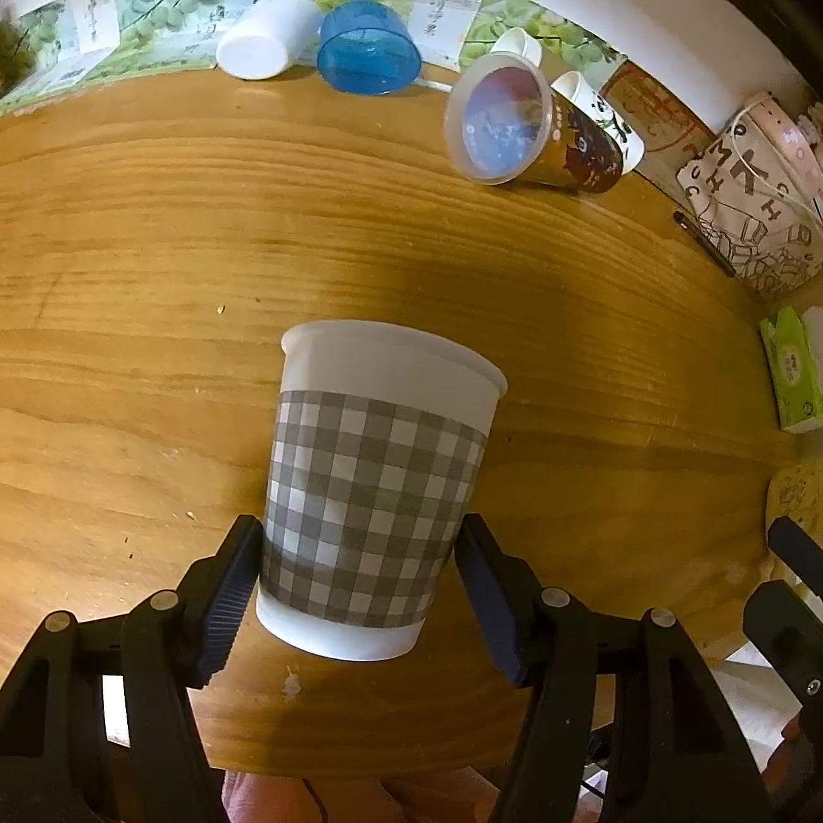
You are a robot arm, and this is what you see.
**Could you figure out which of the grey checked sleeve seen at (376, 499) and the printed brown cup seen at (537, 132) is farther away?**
printed brown cup

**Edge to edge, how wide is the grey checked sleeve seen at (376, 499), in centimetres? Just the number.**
5.1

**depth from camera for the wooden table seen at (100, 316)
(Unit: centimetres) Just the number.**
14.7

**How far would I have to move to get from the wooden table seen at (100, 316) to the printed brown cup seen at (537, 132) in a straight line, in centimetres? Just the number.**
23.9

